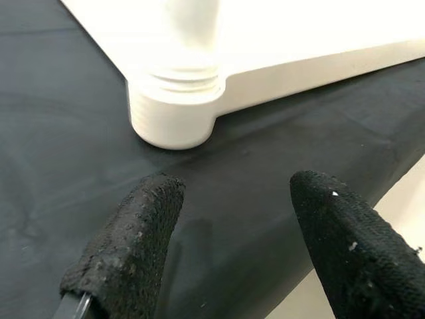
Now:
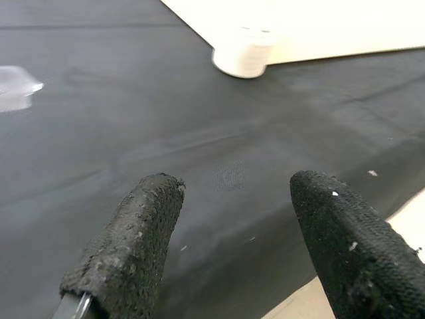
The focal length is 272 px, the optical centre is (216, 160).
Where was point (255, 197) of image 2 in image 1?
[217, 243]
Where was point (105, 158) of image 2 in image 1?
[23, 214]
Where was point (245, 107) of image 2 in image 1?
hidden
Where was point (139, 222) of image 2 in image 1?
on the gripper
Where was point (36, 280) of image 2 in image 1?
out of view
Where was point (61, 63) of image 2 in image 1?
out of view
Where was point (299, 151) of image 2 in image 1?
[269, 173]
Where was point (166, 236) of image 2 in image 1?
on the gripper
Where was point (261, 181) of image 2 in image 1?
[225, 220]
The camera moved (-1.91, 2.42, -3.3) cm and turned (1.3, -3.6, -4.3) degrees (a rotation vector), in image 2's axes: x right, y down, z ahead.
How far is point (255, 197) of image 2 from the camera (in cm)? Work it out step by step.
Match in image 1: (217, 243)
Lens distortion: small
With the camera's turn undone = (217, 243) rotated by (-1.3, 3.6, 4.3) degrees = (228, 250)
Disparity in y = 250 - 197 = 53 px
Pixels from centre = 250 - 160 = 90 px
Depth = (focal length * move down - pixels from centre * move ahead) / disparity = (272 * 2.42 - 90 * (-3.3)) / 53 = (658.24 - (-297)) / 53 = 955.24 / 53 = 18.0 cm
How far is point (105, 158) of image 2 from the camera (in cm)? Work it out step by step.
Match in image 1: (23, 214)
Lens distortion: small
With the camera's turn undone = (23, 214) rotated by (-1.3, 3.6, 4.3) degrees = (43, 205)
Disparity in x = 43 - 105 = -62 px
Pixels from centre = 43 - 216 = -173 px
Depth = (focal length * move right - pixels from centre * move ahead) / disparity = (272 * (-1.91) - (-173) * (-3.3)) / (-62) = (-519.52 - 570.9) / (-62) = -1090.42 / (-62) = 17.6 cm
